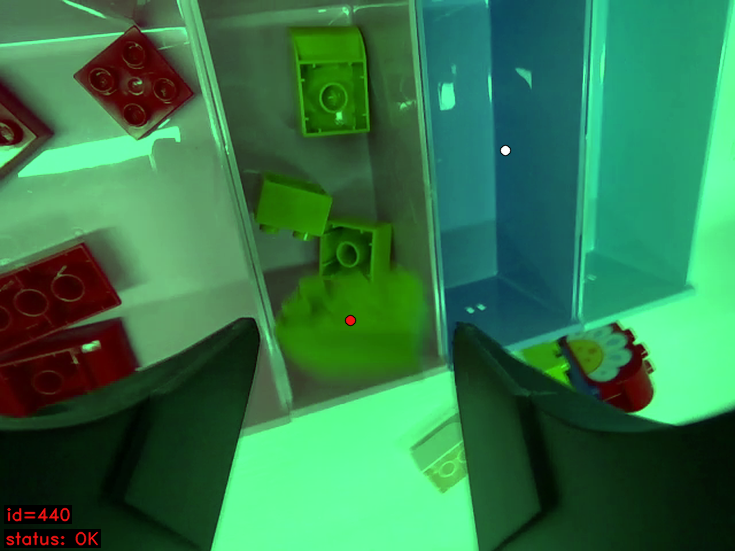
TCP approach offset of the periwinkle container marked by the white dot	13 centimetres
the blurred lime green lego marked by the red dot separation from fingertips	6 centimetres
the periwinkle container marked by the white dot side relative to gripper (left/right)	right
